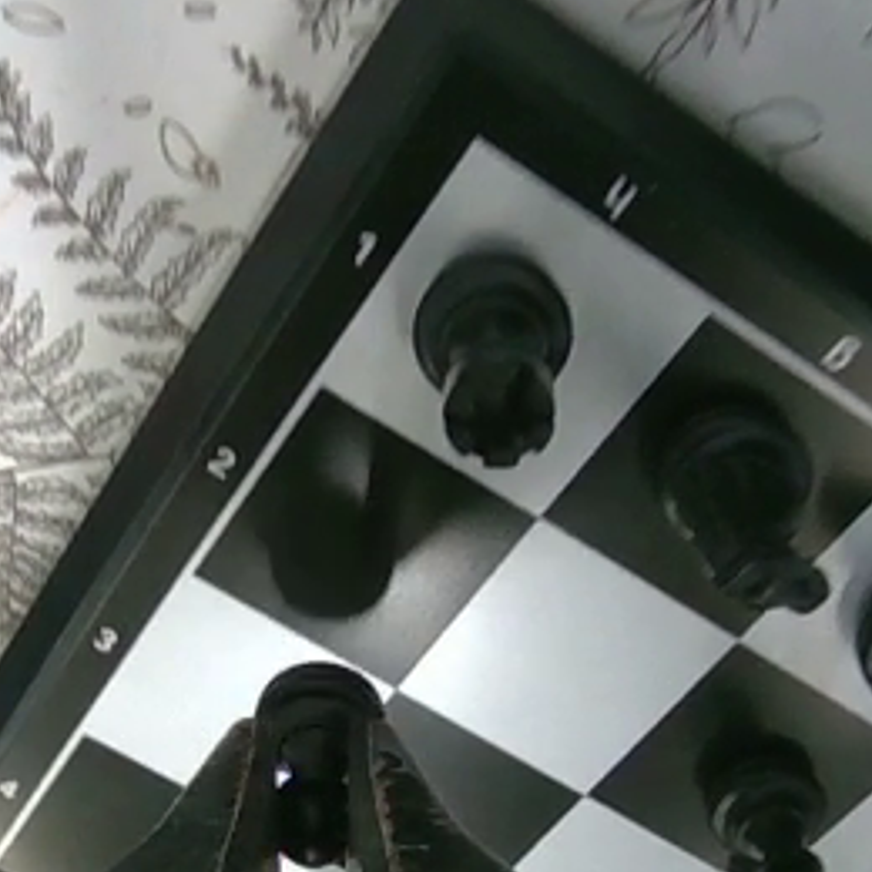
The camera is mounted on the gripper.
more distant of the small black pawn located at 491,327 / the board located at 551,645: the board
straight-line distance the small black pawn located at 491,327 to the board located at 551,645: 0.049 m
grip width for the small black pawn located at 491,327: 0.016 m
